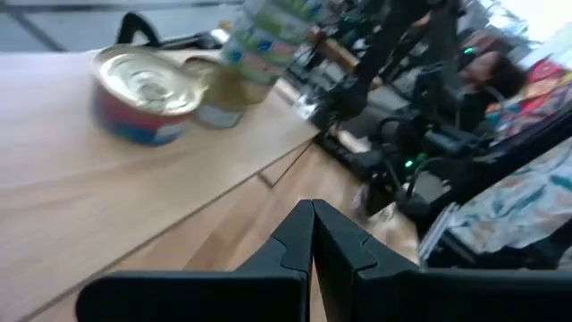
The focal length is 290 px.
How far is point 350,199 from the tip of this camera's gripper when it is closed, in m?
0.564

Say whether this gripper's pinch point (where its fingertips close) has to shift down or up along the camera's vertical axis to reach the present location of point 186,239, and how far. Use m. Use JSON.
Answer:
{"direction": "down", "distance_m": 0.079}

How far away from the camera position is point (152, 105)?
23.0 centimetres

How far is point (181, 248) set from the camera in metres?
0.364

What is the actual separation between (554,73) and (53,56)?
4810 millimetres

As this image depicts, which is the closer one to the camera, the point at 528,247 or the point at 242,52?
the point at 242,52

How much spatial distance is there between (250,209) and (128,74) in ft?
0.938

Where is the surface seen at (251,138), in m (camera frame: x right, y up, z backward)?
(-0.043, 0.030, -0.347)

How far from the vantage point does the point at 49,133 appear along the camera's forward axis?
0.210 m

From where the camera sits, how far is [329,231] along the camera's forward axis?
0.256 feet

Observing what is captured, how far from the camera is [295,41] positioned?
342 millimetres

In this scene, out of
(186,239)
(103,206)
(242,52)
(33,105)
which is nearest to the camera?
(103,206)

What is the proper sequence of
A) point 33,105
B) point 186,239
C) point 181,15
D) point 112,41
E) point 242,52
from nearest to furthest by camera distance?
point 33,105, point 242,52, point 186,239, point 112,41, point 181,15

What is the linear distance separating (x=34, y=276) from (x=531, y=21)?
5057mm

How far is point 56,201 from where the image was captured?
182 mm

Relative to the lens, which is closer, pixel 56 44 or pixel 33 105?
pixel 33 105

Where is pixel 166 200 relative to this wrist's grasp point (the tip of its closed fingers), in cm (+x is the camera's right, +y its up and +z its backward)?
(-10.6, -1.1, -11.9)

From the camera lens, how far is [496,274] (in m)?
0.035

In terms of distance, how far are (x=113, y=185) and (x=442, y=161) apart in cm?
43.2

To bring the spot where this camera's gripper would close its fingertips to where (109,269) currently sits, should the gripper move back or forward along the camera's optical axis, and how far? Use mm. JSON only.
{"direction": "forward", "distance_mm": 70}

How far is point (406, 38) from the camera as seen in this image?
59.1 cm

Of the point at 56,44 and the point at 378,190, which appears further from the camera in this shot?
the point at 56,44

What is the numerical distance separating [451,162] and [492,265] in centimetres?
51.3

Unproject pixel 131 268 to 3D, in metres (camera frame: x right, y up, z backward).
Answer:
(-0.172, -0.116, -0.316)

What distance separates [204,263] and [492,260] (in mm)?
777

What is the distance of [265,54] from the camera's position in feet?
1.128

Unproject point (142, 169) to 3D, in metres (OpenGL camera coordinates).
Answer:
(-0.118, -0.005, -0.235)
